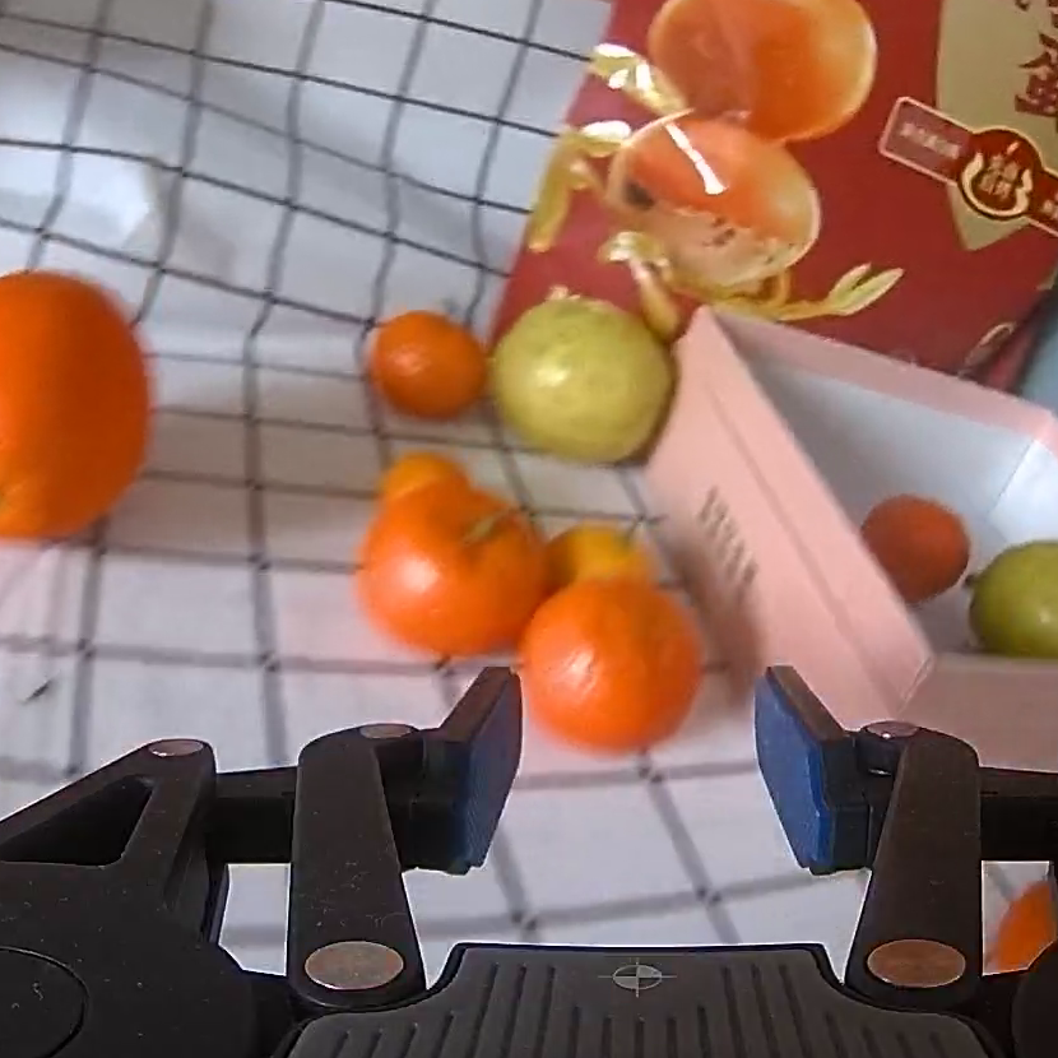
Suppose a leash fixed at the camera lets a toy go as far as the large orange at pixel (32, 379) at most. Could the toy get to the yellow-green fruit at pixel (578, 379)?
no
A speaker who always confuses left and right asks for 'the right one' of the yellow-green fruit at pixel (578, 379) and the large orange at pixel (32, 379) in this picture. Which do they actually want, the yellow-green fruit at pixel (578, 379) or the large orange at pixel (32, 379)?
the large orange
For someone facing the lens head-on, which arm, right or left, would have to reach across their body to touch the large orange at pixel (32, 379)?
left
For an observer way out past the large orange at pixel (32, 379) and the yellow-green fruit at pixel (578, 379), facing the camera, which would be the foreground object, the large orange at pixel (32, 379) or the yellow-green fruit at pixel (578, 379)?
the yellow-green fruit
